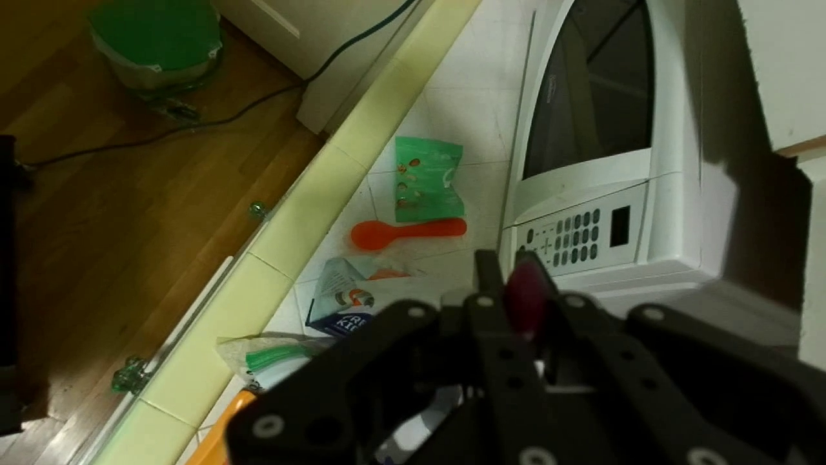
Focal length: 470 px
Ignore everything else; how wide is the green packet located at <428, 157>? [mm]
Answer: around 67 millimeters
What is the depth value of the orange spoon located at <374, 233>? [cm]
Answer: around 53.1 centimeters
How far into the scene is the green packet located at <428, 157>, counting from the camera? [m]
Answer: around 0.569 meters
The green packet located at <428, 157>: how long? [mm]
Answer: around 98 millimeters
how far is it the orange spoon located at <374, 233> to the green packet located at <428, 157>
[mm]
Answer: around 117 millimeters
